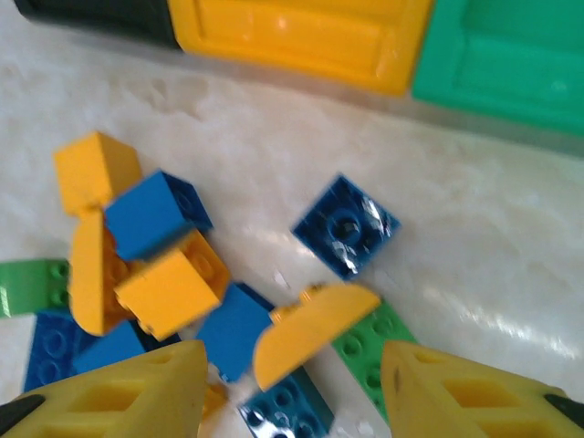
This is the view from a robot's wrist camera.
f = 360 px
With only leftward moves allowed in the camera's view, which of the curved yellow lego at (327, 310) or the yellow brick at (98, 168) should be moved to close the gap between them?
the curved yellow lego
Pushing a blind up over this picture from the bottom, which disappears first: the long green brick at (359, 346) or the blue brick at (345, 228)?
the long green brick
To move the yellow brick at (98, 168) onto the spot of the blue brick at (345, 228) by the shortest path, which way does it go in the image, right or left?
right
